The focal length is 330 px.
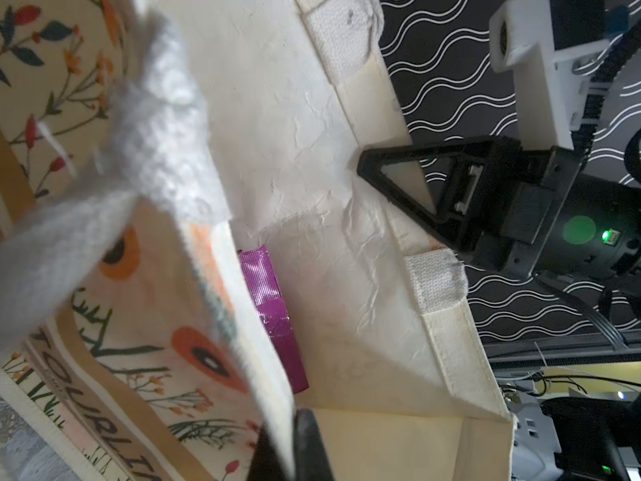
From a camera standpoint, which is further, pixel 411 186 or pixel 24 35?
pixel 411 186

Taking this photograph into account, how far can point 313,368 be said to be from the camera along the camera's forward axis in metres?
0.31

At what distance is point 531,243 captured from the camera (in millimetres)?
176

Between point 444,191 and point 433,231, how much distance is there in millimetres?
25

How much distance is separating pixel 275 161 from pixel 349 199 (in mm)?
58

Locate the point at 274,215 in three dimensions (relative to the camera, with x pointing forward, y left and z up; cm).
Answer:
(25.1, 3.6, 1.8)

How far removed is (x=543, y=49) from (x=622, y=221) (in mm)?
95

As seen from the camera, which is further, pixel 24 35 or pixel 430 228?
pixel 430 228

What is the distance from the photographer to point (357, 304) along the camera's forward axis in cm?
26.5

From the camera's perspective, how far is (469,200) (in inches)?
7.78

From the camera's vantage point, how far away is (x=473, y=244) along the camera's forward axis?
0.19 metres

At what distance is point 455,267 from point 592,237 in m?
0.07

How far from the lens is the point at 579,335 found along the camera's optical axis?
24.47 inches

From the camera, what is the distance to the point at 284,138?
0.22 m

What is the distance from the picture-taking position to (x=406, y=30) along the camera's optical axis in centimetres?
44.9

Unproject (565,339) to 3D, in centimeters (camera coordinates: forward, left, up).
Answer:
(62.8, -43.4, -16.5)

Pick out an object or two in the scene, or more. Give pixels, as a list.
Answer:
- purple snack packet [274, 316]
